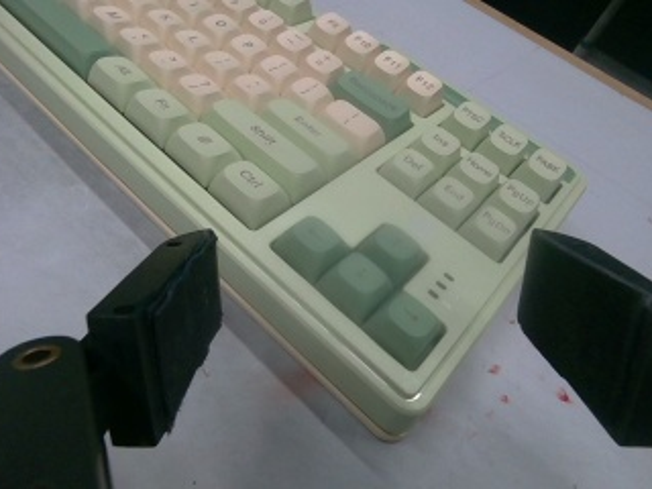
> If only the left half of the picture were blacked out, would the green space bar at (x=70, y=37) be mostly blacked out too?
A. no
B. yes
B
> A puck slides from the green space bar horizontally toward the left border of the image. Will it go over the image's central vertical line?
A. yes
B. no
B
